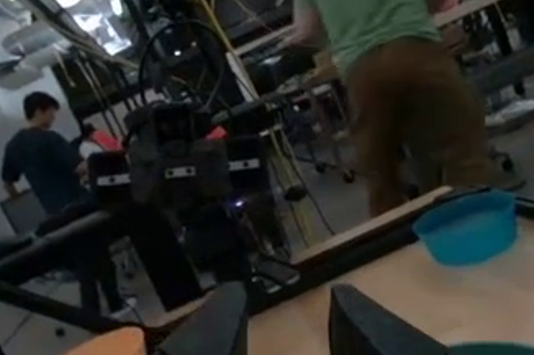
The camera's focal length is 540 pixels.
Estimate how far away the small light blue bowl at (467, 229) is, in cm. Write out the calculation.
Real size ~ 10.1 cm
Edge pixels: (426, 245), (514, 215)
Size in pixels = sqrt((514 - 426)**2 + (245 - 215)**2) = 93 px
Distance = focal length * real size / size in pixels = 540 * 10.1 / 93 = 58.6 cm
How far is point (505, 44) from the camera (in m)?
2.439
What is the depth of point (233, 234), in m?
0.711
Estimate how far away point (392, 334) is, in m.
0.081
